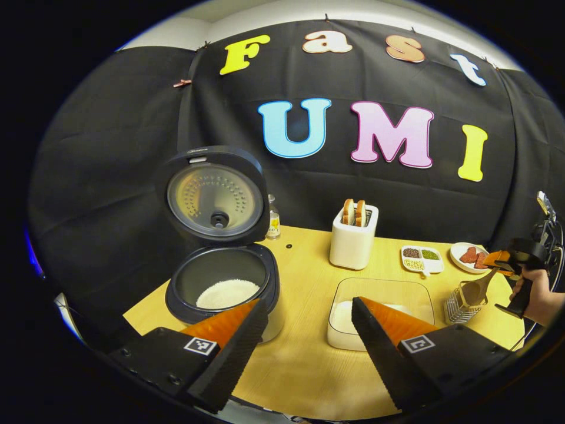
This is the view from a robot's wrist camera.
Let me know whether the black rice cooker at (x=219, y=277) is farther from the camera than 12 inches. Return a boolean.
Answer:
true
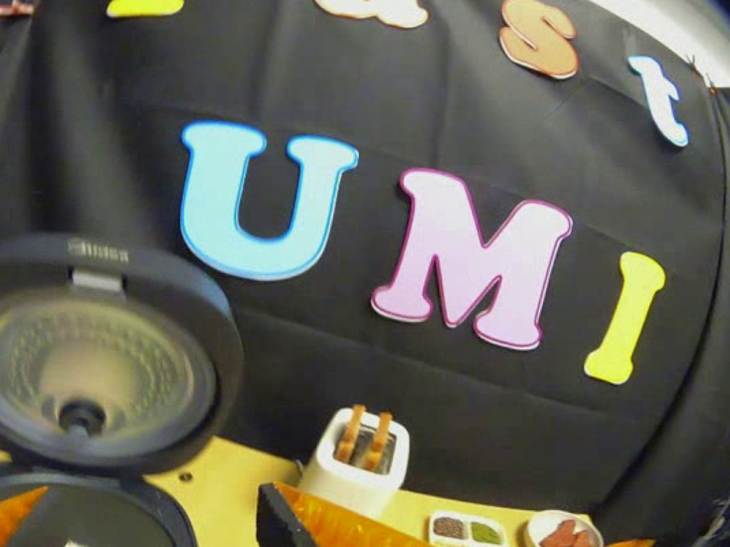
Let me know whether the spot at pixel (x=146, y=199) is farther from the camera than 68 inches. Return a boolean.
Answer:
false
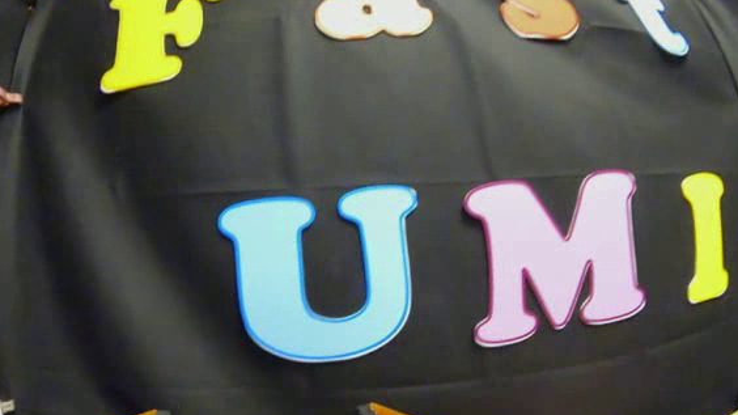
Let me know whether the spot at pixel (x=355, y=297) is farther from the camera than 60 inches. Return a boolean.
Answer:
false
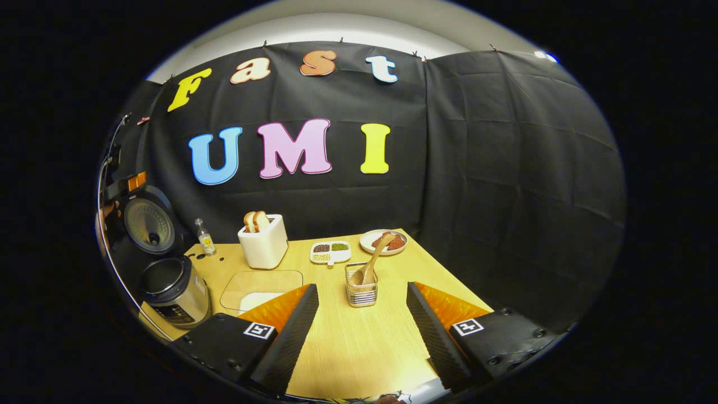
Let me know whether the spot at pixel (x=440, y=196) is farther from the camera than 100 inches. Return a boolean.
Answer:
false
